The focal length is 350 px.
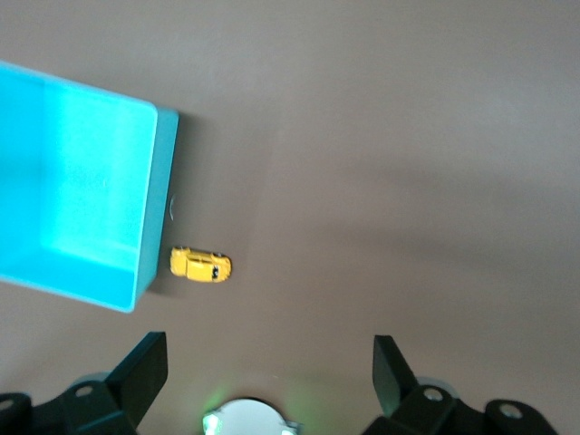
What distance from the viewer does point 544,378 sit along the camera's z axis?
0.652 meters

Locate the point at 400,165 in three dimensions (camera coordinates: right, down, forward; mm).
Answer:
(169, -89, 554)

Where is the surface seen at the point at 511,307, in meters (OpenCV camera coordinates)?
(0.385, 0.152, 0.614)

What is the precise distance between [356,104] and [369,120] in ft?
0.103

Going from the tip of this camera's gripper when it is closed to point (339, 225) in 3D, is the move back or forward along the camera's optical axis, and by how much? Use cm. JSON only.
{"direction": "forward", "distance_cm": 42.6}

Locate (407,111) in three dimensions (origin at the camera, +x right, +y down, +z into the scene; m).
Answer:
(0.173, -0.167, 0.529)

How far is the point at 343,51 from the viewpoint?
20.12 inches

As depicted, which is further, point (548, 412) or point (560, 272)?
point (548, 412)

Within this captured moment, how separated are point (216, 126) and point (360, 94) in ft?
0.750

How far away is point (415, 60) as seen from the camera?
50.8cm

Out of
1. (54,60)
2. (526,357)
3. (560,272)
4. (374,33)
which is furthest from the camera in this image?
(526,357)

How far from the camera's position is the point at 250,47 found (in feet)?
1.701

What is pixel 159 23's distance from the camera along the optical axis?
51.7 cm

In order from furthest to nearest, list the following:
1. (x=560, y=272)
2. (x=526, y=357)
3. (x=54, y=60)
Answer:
(x=526, y=357) > (x=560, y=272) > (x=54, y=60)

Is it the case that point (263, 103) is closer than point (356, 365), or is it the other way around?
point (263, 103)

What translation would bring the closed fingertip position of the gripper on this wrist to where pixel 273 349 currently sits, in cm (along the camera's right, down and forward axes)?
(-2.7, 18.4, 51.0)

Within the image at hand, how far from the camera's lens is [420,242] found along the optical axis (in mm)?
589

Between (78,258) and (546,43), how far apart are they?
2.733 feet

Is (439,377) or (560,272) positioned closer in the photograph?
(560,272)

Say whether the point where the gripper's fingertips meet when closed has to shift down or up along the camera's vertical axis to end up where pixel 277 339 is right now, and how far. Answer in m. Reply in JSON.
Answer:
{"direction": "down", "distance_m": 0.162}

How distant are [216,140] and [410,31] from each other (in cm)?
32.9

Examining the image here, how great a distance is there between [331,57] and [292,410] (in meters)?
0.664

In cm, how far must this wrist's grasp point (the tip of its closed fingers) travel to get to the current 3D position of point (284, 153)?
43.3

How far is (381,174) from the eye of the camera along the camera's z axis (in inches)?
22.07

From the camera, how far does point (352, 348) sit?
66.1cm

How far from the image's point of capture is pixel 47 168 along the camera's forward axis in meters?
0.601

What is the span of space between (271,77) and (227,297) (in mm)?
388
